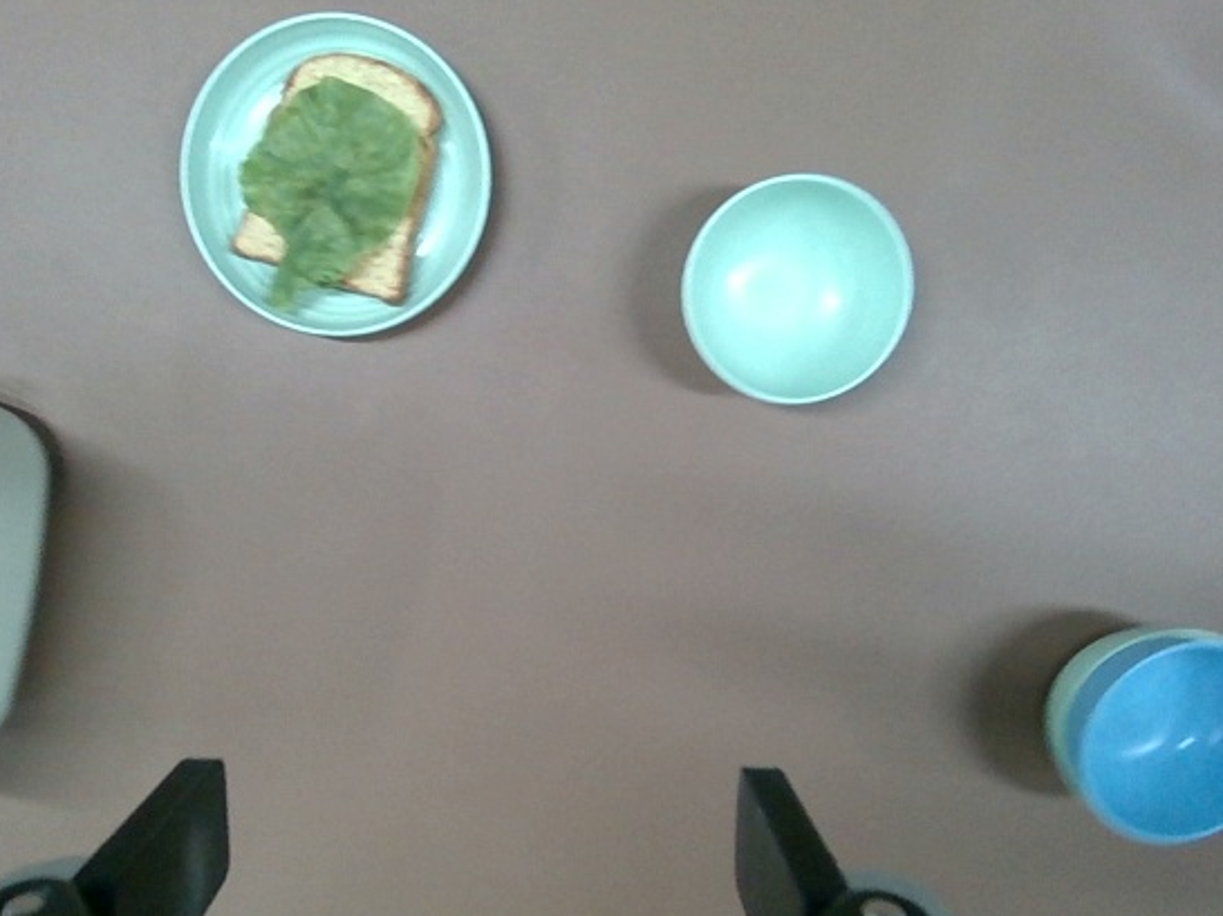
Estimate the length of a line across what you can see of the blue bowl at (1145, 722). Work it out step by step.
Actual size ~ 13.3 cm
Endpoints: (1146, 630), (1146, 840)
Size in pixels = 840 - 630 = 210 px
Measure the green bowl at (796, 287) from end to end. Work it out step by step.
Actual size ~ 13.6 cm
Endpoints: (798, 175), (798, 404)
Size in pixels = 404 - 175 = 229 px
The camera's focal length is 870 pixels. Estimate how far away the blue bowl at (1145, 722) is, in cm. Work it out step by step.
Depth = focal length * actual size / size in pixels = 870 * 13.3 / 210 = 55.1 cm
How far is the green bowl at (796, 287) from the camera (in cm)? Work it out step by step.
Depth = focal length * actual size / size in pixels = 870 * 13.6 / 229 = 51.7 cm
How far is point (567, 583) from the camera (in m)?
0.60
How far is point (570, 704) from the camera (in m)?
0.62
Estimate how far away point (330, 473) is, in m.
0.60
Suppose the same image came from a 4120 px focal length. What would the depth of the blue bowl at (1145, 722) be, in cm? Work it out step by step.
Depth = focal length * actual size / size in pixels = 4120 * 13.3 / 210 = 260.9 cm
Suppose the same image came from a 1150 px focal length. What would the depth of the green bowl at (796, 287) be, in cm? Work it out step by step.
Depth = focal length * actual size / size in pixels = 1150 * 13.6 / 229 = 68.3 cm
